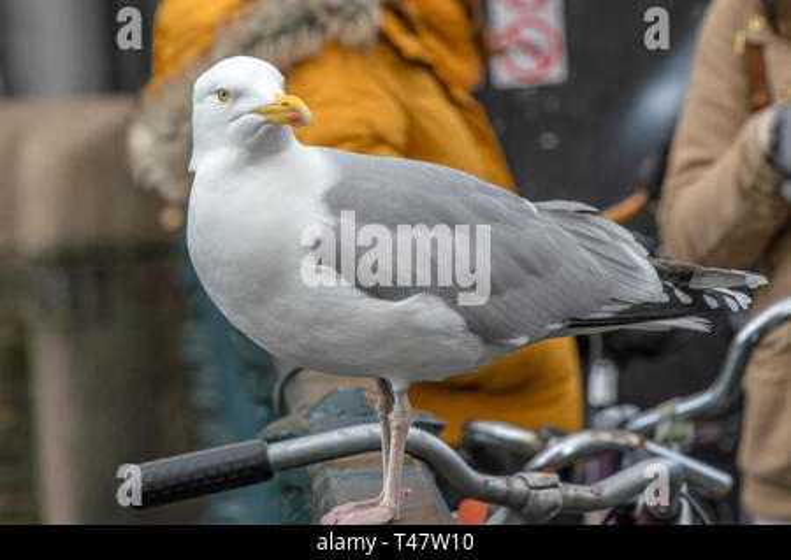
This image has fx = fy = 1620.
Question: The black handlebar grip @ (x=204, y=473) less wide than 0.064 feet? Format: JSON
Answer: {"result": false}

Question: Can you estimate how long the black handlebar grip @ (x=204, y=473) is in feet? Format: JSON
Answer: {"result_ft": 0.4}

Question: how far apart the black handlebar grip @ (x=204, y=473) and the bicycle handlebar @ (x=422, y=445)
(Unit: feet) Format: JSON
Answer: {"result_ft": 0.7}

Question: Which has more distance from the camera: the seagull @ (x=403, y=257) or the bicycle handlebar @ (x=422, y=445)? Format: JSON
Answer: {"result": "bicycle handlebar"}

